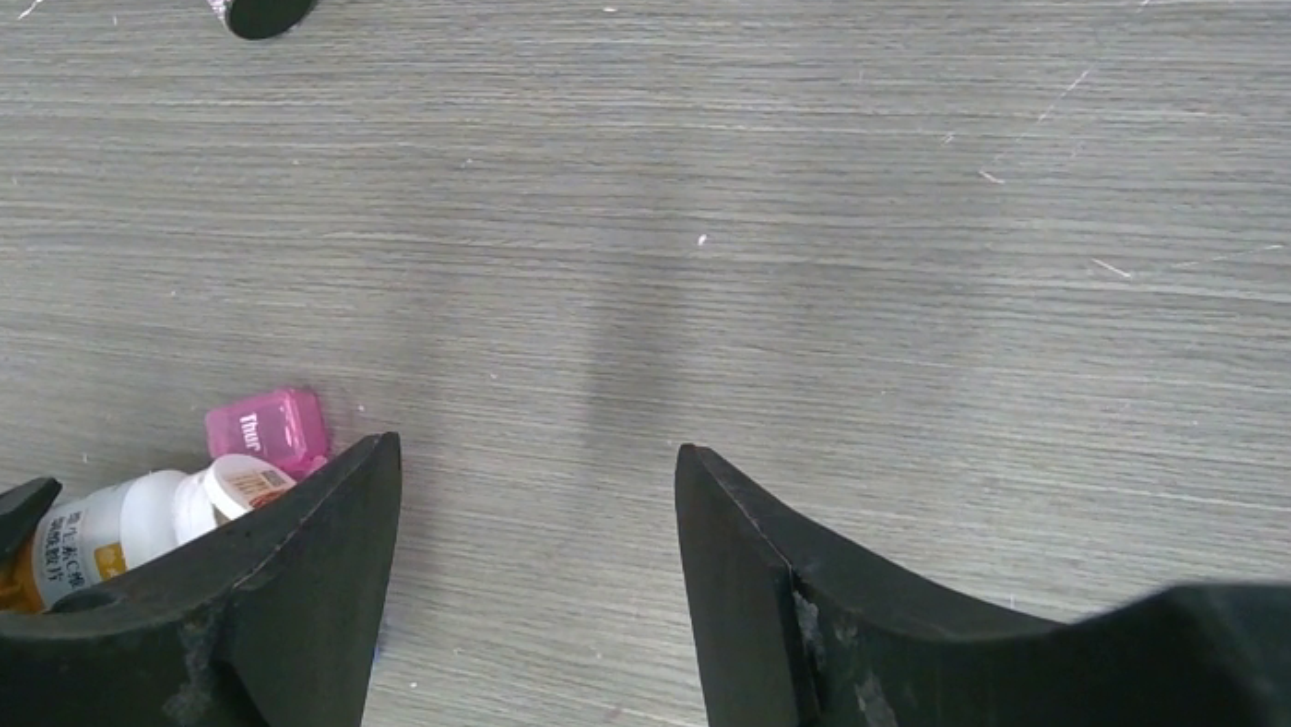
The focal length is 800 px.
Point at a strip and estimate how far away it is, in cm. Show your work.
Position in the image: (264, 427)
Endpoints: (211, 453), (325, 425)
Span in the image = √((325 - 211)² + (453 - 425)²) = 117 px
Real span ≈ 4.5 cm
Depth = focal length × real span / span in the image = 800 × 4.5 / 117 = 30.8 cm
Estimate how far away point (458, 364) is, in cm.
30.7
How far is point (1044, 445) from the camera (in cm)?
26.0
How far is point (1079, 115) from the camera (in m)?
0.255
